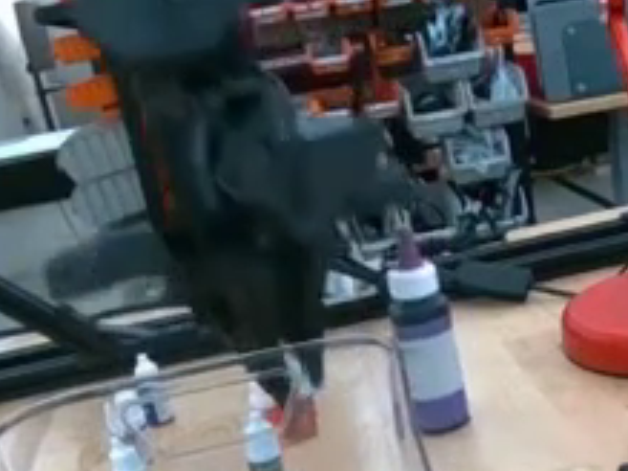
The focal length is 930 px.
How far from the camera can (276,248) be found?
0.427m

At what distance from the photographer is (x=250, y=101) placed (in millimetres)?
407

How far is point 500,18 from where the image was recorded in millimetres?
2424

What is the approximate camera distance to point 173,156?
1.354 ft

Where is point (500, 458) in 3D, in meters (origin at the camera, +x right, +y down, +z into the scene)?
(0.103, 0.122, 0.492)

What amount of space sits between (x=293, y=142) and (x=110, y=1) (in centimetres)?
9.0

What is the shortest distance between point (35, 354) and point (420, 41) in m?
1.736

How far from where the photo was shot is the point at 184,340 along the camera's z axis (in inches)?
30.29

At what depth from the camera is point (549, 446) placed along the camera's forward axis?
49.1cm

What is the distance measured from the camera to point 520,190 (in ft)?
7.999

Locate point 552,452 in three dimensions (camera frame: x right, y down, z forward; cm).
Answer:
(13.1, 11.9, 48.7)

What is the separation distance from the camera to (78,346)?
0.770 m

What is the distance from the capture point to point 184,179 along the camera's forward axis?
41.4cm

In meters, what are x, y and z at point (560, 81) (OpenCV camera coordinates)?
(0.634, -0.393, 2.350)

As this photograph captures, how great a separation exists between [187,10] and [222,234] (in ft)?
0.320

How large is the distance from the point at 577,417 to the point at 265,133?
25.4 centimetres

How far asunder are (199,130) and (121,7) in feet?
0.211
